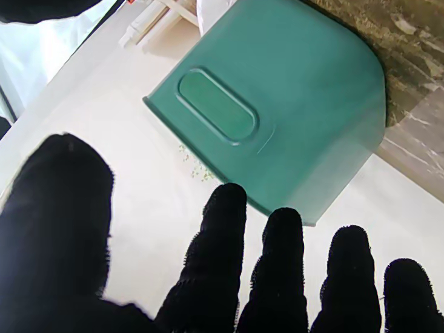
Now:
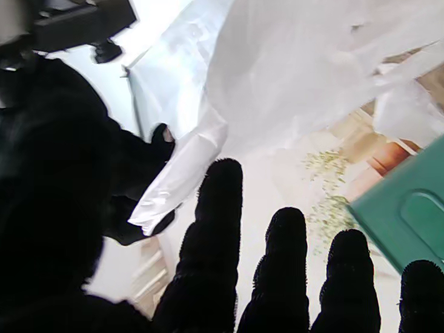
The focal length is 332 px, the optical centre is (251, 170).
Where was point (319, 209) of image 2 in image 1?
hidden
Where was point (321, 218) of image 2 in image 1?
hidden
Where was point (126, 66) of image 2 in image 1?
out of view
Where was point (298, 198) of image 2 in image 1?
hidden
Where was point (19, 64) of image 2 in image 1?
out of view
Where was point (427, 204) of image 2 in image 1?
[198, 77]
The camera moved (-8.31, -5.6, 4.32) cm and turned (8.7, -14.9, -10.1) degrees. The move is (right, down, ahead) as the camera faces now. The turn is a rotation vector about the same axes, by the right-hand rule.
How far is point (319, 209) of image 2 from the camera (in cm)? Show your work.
Same point in image 1: hidden, so can't triangulate
Depth by eye: about 74.1 cm
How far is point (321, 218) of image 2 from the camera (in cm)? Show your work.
Same point in image 1: hidden, so can't triangulate
Depth by eye: about 72.8 cm
